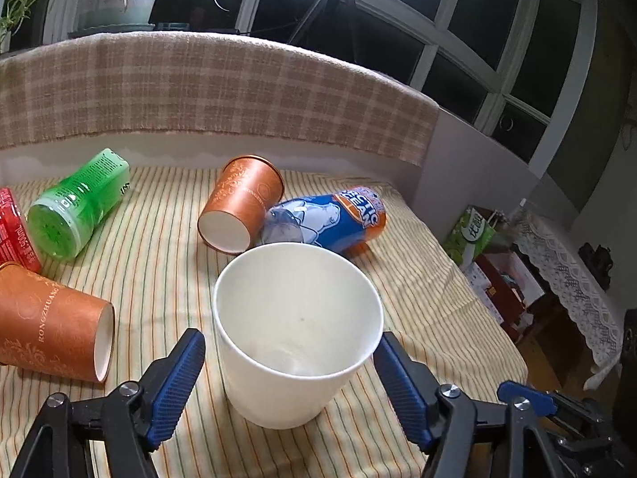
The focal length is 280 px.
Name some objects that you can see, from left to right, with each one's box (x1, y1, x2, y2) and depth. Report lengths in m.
- green plastic bottle: [27, 148, 130, 260]; 0.165 m
- orange paper cup: [197, 156, 284, 254]; 0.225 m
- white plastic bucket: [213, 243, 383, 429]; 0.167 m
- blue plastic bottle: [259, 186, 386, 253]; 0.243 m
- green snack bag: [442, 206, 496, 270]; 0.633 m
- red cardboard box: [466, 255, 526, 341]; 0.501 m

